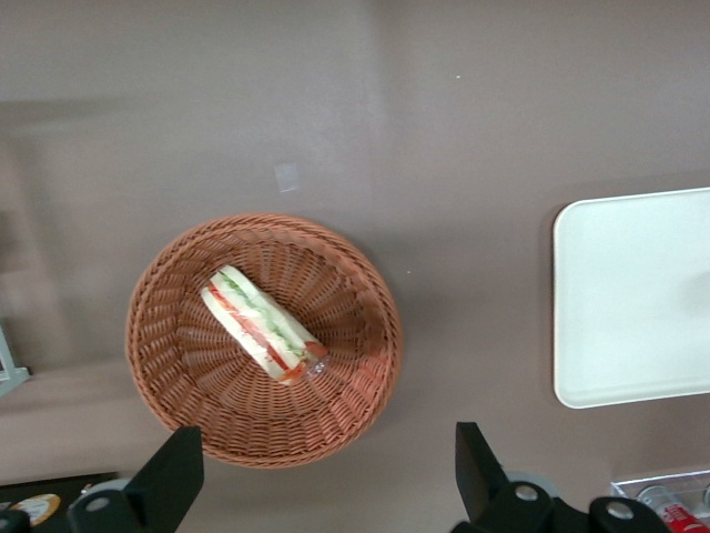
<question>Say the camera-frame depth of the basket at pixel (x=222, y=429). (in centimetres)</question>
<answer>Approximately 50.9 centimetres.</answer>
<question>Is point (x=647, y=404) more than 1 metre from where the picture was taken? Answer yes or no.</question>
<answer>no</answer>
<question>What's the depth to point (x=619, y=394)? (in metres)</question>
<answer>0.561 metres, roughly.</answer>
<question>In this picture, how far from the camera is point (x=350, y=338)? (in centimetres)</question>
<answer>I'd say 51.3 centimetres.</answer>
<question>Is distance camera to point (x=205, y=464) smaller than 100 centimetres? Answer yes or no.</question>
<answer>yes</answer>
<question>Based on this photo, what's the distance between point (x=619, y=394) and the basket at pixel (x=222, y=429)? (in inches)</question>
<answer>Best guess: 20.0 inches.</answer>
